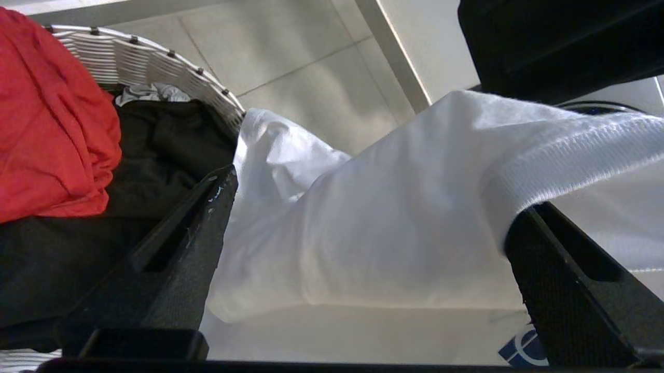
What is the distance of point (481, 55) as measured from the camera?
0.618 metres

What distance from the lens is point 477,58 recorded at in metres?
0.625

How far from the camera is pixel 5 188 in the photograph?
0.282m

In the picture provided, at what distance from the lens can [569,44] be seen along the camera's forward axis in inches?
20.40

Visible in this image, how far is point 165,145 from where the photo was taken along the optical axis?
41.8cm

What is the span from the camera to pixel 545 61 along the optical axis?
54.8 cm

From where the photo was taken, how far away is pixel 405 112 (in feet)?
4.310
